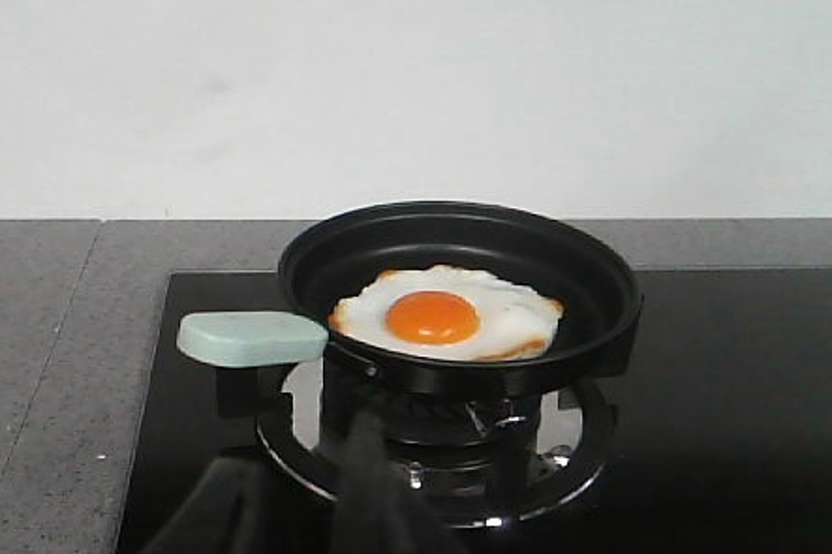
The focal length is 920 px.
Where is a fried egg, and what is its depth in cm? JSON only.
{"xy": [446, 316], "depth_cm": 41.6}
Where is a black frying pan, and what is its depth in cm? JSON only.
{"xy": [596, 307], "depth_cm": 43.5}
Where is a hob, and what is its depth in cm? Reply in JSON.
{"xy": [220, 524], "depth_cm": 10.5}
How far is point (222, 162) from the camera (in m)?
0.683
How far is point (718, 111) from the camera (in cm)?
68.9
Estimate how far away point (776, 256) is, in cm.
67.0
